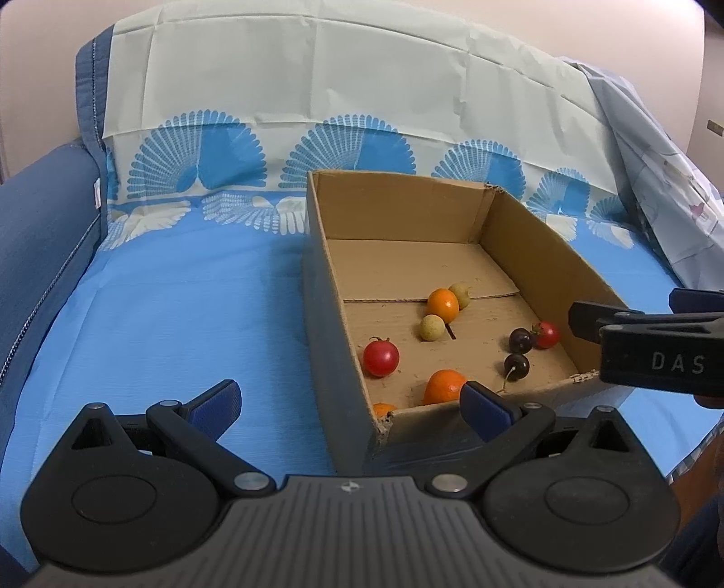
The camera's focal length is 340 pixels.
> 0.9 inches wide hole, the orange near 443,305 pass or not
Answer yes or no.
no
